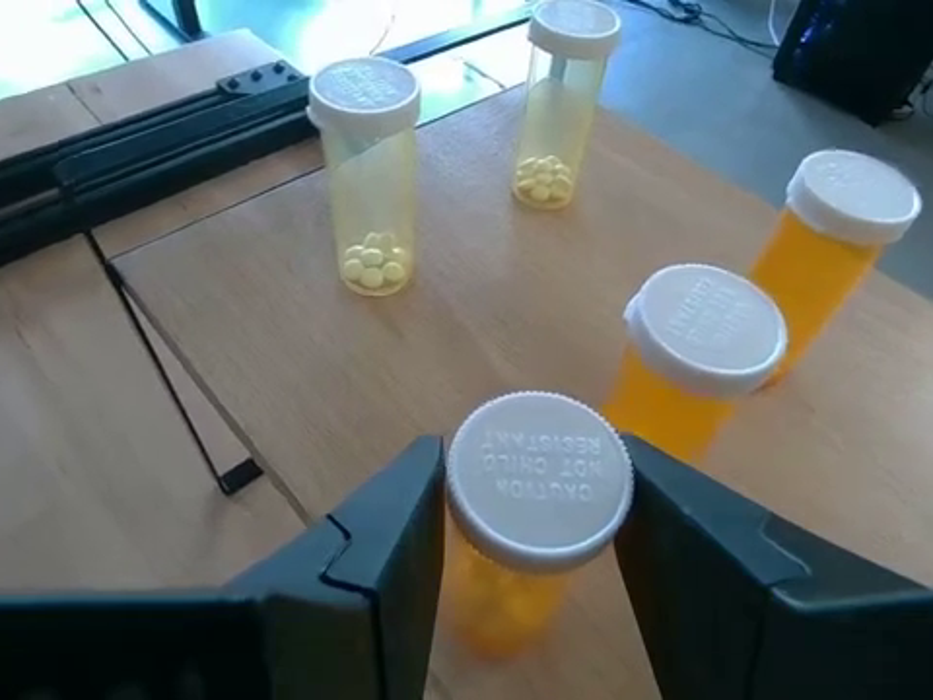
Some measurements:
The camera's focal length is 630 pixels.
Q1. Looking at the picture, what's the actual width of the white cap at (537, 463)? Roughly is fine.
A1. I'd put it at 3 cm.

